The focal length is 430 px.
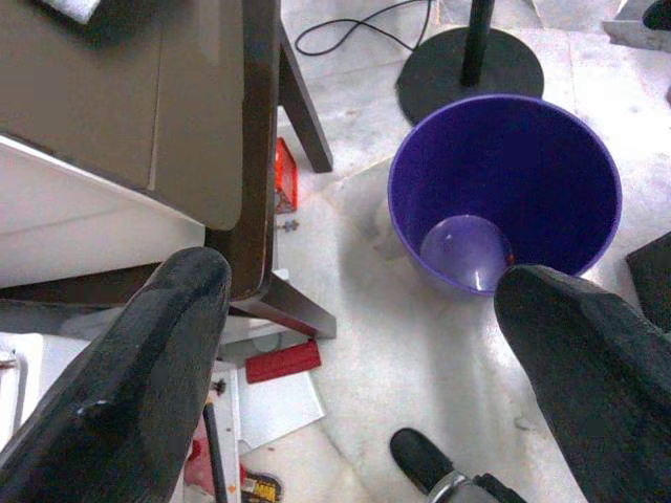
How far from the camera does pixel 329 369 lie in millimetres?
771

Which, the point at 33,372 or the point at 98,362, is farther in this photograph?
the point at 33,372

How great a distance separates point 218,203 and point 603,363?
227 millimetres

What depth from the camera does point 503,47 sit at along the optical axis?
89.5cm

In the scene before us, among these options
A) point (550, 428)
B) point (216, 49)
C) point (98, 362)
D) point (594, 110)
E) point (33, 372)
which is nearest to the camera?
point (98, 362)

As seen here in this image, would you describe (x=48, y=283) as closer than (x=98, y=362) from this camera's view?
No

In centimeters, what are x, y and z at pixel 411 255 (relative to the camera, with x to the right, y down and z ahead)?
(9.0, 0.2, 51.3)

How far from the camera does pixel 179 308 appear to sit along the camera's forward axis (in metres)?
0.072

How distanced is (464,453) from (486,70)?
0.743 meters

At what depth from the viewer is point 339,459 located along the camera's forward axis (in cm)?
72.6

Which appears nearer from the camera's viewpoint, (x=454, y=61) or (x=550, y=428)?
(x=550, y=428)

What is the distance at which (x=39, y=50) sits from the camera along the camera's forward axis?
16.7 cm

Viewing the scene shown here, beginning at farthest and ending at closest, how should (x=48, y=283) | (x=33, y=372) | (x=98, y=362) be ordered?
(x=48, y=283) → (x=33, y=372) → (x=98, y=362)

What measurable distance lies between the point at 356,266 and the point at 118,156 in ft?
2.129

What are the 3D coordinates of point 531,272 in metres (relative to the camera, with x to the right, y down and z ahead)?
(0.043, 0.004, 0.093)

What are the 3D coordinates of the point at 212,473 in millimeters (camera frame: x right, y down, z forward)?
(-195, 346, 668)

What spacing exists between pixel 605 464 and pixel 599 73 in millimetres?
1033

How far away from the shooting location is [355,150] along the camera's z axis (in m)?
0.896

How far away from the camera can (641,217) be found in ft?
2.561

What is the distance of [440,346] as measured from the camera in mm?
755

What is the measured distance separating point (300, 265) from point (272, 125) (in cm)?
43.4

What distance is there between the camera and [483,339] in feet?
2.452

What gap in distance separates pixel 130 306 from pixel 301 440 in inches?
29.25
